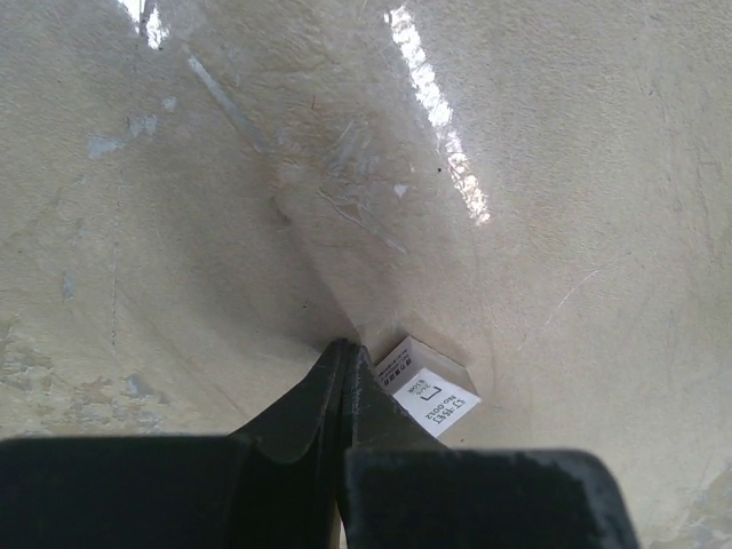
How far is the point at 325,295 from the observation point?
137mm

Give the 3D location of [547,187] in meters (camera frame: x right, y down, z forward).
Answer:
(0.050, -0.026, 0.127)

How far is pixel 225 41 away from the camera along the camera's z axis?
3.81 inches

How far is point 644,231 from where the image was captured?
0.141m

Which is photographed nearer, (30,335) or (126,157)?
(126,157)

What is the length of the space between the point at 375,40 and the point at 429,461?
3.79 inches

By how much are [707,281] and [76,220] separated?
201 millimetres

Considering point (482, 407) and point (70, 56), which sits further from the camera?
point (482, 407)

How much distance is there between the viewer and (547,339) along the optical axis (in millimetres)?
161

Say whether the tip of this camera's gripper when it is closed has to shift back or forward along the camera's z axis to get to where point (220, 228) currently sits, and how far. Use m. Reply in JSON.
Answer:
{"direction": "back", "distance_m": 0.028}

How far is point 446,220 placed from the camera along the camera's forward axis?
129mm

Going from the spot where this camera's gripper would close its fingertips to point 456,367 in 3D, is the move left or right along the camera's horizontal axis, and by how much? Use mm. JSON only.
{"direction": "right", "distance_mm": 37}

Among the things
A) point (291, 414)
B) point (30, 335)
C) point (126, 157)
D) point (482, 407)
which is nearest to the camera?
point (291, 414)

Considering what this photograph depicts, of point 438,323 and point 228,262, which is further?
point 438,323

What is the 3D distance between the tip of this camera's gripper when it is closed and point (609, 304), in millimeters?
93

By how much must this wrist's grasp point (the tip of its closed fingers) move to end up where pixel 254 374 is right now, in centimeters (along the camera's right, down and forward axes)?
(-3.2, 0.8, 0.2)

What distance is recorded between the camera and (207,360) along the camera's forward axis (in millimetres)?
144

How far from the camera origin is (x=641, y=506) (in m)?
0.243

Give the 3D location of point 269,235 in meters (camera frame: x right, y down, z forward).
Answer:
(-0.029, -0.012, 0.123)

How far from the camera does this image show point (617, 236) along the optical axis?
0.140 meters

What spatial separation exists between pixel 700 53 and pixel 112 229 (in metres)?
0.158

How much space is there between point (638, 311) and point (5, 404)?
0.217 metres

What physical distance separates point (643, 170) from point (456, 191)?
0.184 feet

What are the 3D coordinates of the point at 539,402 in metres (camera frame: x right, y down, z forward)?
(0.067, 0.050, 0.180)

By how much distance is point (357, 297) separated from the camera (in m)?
0.139

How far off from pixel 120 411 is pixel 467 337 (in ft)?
0.398

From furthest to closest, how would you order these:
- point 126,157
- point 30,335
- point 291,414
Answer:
point 30,335
point 126,157
point 291,414
